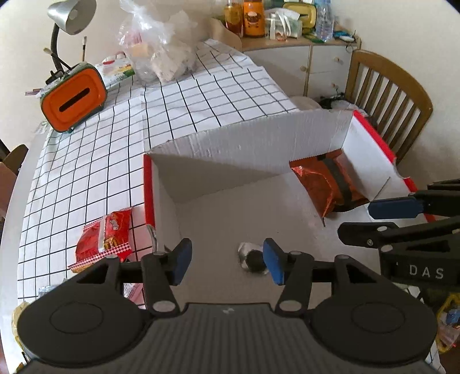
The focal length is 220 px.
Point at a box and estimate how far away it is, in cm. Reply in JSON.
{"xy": [244, 144], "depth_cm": 25.5}
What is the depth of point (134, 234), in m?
0.29
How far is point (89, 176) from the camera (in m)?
0.36
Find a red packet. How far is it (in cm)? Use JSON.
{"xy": [105, 237], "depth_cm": 24.4}
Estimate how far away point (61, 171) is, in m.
0.39
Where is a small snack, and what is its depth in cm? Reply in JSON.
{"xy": [252, 260], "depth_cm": 24.7}
